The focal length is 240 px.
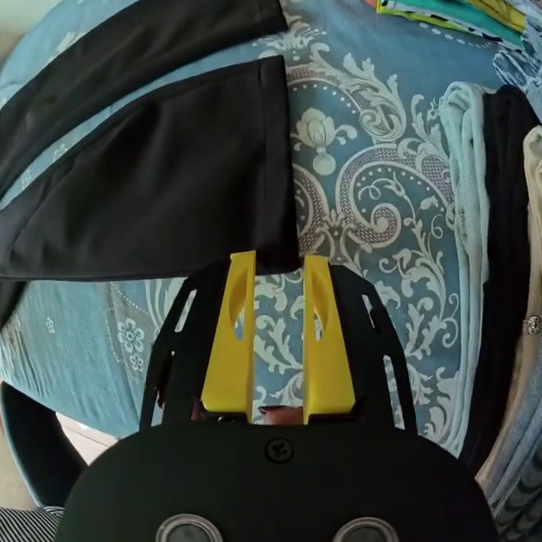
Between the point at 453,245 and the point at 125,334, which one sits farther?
the point at 125,334

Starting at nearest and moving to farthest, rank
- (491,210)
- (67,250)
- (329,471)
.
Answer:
(329,471) → (491,210) → (67,250)

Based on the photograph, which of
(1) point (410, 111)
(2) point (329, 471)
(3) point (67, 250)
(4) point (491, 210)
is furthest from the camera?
(3) point (67, 250)

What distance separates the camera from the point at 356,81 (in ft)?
0.49

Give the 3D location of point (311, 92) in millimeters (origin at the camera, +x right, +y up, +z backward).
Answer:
(31, 140, -157)

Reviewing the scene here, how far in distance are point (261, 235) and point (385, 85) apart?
0.520 ft

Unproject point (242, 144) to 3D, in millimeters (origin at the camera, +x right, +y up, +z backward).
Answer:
(-22, 94, -166)

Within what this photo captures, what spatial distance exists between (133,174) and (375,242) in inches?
8.23

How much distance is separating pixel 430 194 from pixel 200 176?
0.573ft

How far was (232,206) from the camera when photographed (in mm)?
170

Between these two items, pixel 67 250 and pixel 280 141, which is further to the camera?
pixel 67 250

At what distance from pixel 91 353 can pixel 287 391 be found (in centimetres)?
21.5

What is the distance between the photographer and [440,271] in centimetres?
15.4

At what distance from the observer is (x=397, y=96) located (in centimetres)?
14.5

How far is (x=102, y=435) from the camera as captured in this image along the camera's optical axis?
22.7cm

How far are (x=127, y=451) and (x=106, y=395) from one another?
25.2cm

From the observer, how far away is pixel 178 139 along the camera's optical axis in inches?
6.90

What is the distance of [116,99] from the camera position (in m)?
0.19

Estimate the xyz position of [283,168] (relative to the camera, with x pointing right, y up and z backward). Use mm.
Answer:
(9, 72, -162)

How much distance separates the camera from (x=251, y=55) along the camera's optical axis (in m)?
0.16

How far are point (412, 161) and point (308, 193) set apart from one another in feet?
0.28

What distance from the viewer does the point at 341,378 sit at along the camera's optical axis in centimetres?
6.6

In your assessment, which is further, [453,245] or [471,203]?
[453,245]
